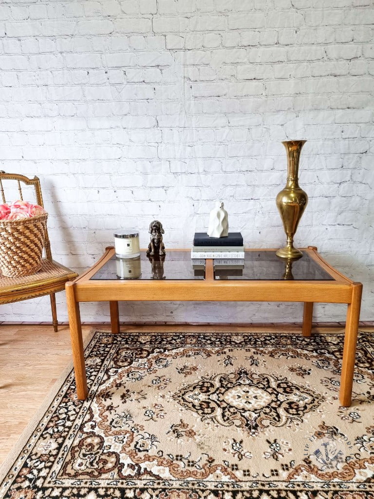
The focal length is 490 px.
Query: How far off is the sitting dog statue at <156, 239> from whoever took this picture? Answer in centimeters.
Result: It's roughly 213.3 centimeters from the lens.
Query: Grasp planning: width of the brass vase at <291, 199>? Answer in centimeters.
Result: Approximately 13.0 centimeters.
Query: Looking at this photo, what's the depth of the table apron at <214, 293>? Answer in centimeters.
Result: Estimated at 181.4 centimeters.
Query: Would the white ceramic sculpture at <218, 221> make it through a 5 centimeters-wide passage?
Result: nope
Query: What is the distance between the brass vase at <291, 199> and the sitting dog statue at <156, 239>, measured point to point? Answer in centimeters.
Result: I get 60.5 centimeters.
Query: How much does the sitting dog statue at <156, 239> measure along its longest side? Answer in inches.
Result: Approximately 5.8 inches.
